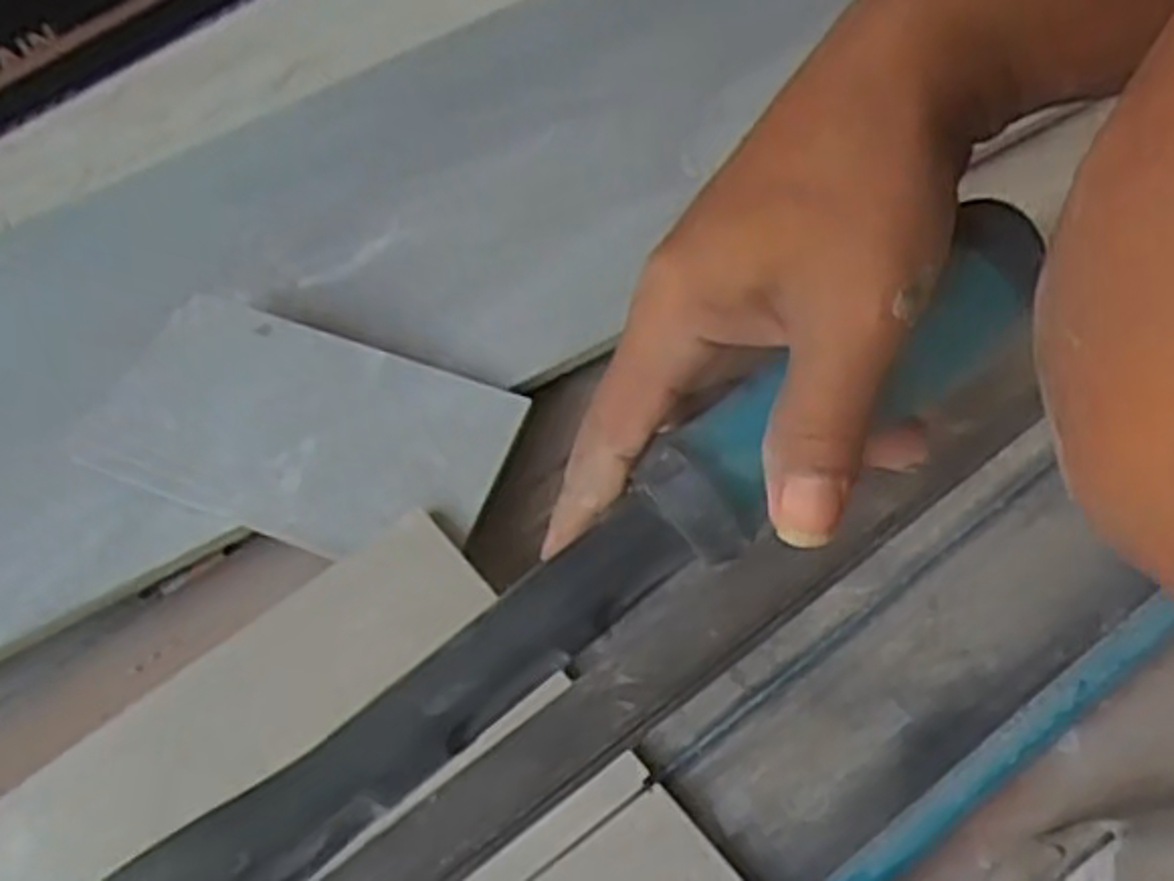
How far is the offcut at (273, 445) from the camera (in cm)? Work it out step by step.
Edge pixels: (122, 377), (488, 498)
Physical size ≈ 19.3 cm
Size in the image = sqrt((488 - 122)^2 + (498 - 377)^2) = 385 px
Focal length ≈ 1160 px
Depth = focal length * physical size / size in the image = 1160 * 19.3 / 385 = 58.2 cm
